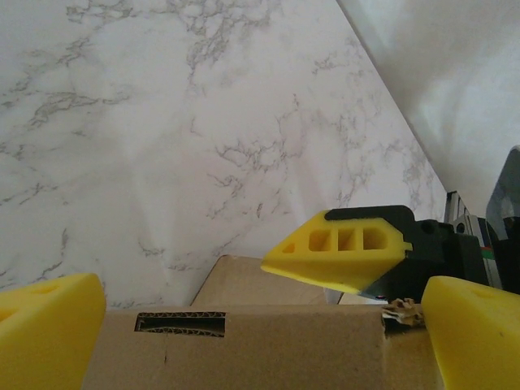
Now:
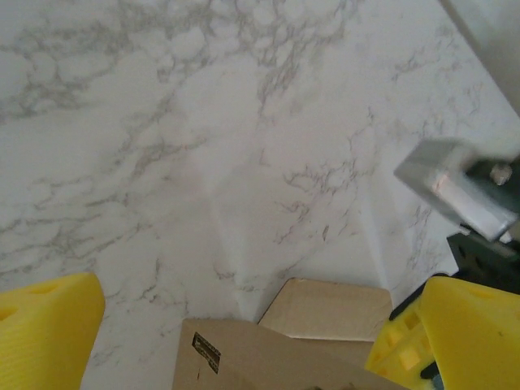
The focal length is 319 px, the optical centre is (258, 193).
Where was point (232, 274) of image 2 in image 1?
[161, 250]
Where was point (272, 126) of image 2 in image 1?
[203, 95]
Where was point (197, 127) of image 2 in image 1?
[117, 81]
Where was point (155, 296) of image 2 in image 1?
[60, 276]
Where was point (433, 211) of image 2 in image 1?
[352, 197]
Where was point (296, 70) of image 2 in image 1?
[226, 45]
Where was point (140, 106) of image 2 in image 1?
[43, 43]
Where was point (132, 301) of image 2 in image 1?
[26, 283]
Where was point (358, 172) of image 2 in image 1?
[287, 153]
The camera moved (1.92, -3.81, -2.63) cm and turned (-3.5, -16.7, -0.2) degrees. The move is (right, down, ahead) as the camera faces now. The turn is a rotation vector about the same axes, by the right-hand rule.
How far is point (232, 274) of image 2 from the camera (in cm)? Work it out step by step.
Same point in image 1: (161, 250)
Lens distortion: small
Corrected for the turn = (161, 250) rotated by (3.5, 16.7, 0.2) degrees = (257, 228)
Shift in y = 228 - 274 = -46 px
Pixels from centre = 228 - 193 = 35 px
Depth = (focal length × move down - pixels from centre × move ahead) / shift = (319 × (-3.81) - 35 × (-2.63)) / (-46) = (-1215.39 - (-92.05)) / (-46) = -1123.34 / (-46) = 24.4 cm
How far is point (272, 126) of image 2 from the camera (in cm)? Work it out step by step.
Same point in image 1: (203, 95)
Lens distortion: small
Corrected for the turn = (203, 95) rotated by (3.5, 16.7, 0.2) degrees = (297, 74)
Shift in y = 74 - 126 = -52 px
Pixels from centre = 74 - 193 = -119 px
Depth = (focal length × move down - pixels from centre × move ahead) / shift = (319 × (-3.81) - (-119) × (-2.63)) / (-52) = (-1215.39 - 312.97) / (-52) = -1528.36 / (-52) = 29.4 cm
